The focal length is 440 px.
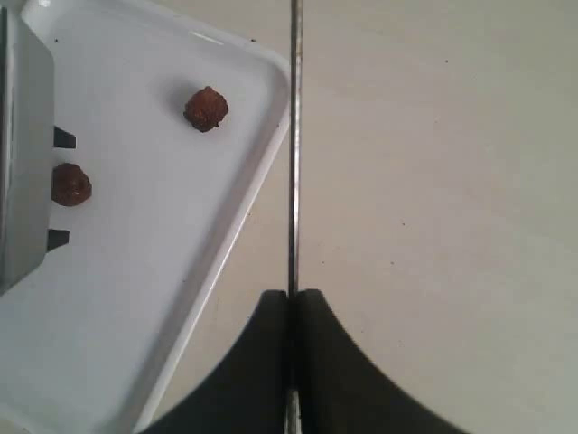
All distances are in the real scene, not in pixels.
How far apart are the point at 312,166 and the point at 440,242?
87mm

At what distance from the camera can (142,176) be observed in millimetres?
277

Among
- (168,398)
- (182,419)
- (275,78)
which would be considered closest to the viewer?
(182,419)

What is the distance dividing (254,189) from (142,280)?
86mm

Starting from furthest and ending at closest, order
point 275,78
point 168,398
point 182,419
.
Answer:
point 275,78 → point 168,398 → point 182,419

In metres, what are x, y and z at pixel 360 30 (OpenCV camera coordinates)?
(0.046, -0.107, 0.283)

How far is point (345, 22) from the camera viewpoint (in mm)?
285

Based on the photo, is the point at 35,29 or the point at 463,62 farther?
the point at 35,29

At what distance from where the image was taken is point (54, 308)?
0.268m

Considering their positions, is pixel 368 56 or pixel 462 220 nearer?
pixel 462 220

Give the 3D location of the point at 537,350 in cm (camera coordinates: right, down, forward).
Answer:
(13.6, 8.1, 24.3)

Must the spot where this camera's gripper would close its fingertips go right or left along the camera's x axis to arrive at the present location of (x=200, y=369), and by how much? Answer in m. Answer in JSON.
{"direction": "left", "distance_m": 0.051}

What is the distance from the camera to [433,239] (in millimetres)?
258

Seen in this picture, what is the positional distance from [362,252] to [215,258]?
3.40 inches

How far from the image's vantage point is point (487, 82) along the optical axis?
0.271 metres

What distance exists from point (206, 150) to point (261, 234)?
6.3 cm

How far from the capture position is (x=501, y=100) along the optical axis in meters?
0.268

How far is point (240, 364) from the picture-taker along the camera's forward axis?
3.19 inches

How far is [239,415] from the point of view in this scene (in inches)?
2.55

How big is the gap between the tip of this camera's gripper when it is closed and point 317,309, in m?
0.020

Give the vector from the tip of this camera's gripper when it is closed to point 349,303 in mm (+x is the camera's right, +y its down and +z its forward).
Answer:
(34, 25, 136)

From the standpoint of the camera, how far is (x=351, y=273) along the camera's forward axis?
25.8cm

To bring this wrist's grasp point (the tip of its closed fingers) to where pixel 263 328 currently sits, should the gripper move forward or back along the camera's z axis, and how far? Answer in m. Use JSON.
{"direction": "back", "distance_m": 0.026}

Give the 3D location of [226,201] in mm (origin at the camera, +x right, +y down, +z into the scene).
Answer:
(-37, 1, 270)

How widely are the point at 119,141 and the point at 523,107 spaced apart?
24.7 centimetres

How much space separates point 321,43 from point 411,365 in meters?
0.200
